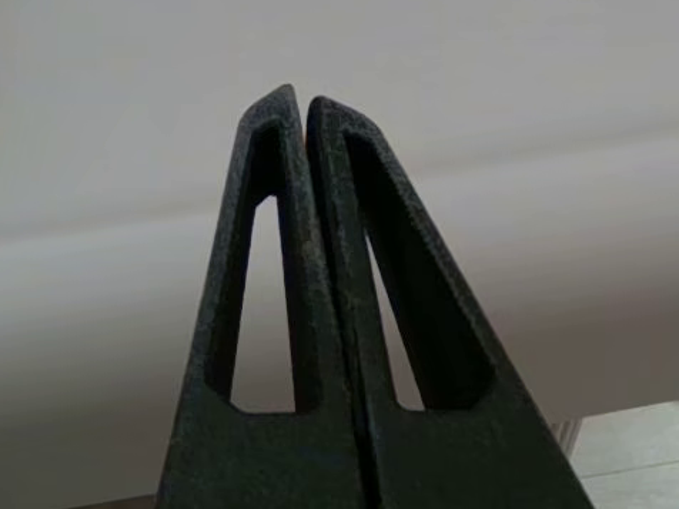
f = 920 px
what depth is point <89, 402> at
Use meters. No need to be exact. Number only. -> 0.20
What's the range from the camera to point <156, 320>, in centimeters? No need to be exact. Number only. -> 20
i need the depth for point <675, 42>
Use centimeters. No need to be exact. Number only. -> 26
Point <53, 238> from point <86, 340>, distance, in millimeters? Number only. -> 25
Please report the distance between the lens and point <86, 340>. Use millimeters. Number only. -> 194
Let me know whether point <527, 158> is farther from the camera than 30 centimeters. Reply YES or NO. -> NO
